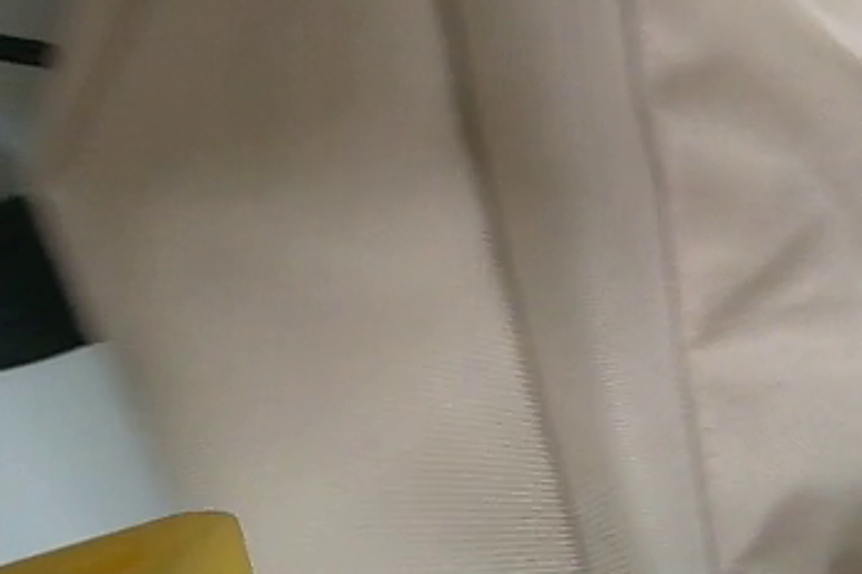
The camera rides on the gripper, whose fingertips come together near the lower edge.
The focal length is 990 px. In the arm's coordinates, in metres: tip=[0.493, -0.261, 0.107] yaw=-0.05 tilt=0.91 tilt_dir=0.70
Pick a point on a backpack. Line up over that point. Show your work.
Backpack: at (607, 200)
Going straight down, the gripper lands at: (206, 454)
Offset right in the image ≈ 0.032 m
Offset up in the image ≈ 0.040 m
Image right, in the arm's axes = (cos(yaw), sin(yaw)) = (cos(-0.05), sin(-0.05)) = (0.999, -0.050)
Image up, in the arm's axes = (-sin(yaw), cos(yaw)) = (0.050, 0.999)
Move = offset right · image right + offset up · image up = 0.032 · (0.999, -0.050) + 0.040 · (0.050, 0.999) = (0.034, 0.038) m
Target = tip + move = (0.493, -0.261) + (0.034, 0.038) = (0.527, -0.223) m
Length of the move = √(0.034² + 0.038²) = 0.051 m
Lined up already (within 0.02 m)? 0.051 ≥ 0.02, so no
